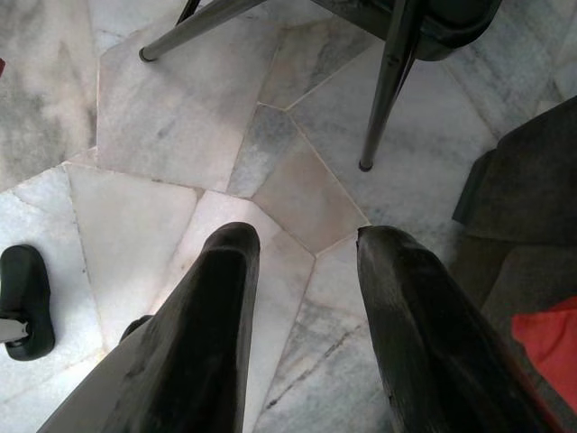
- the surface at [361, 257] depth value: 10.4 cm
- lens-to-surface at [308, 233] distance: 65.4 cm
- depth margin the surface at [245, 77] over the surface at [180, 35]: 21.2 cm
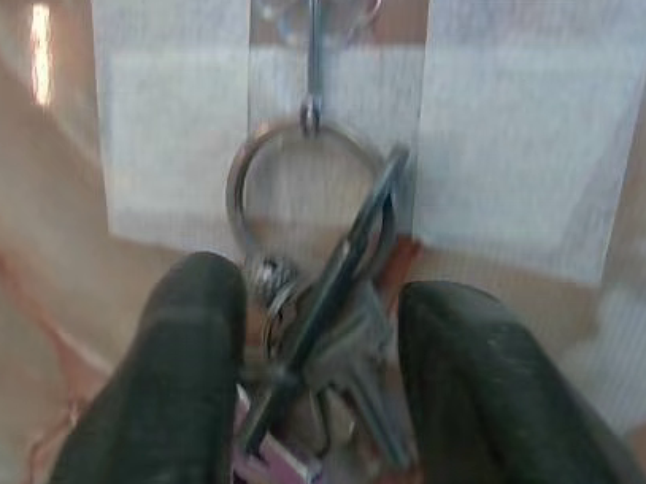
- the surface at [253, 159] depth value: 12.8 cm
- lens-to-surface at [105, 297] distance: 15.5 cm
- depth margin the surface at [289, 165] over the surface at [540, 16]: 2.1 cm
